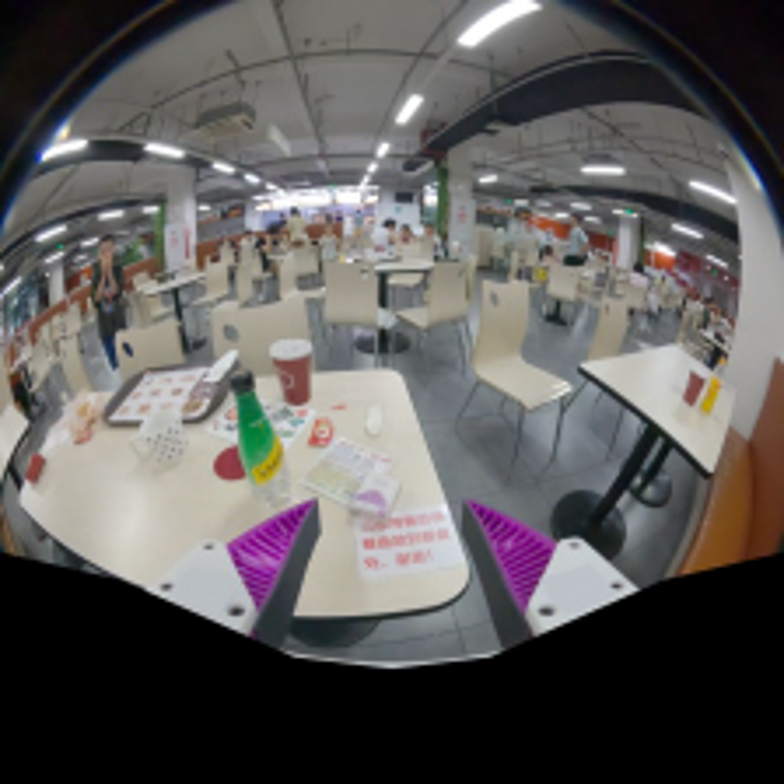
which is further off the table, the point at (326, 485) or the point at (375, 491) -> It's the point at (375, 491).
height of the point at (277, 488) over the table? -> Its height is 3.6 cm.
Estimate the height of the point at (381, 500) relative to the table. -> It's 2.1 cm up.
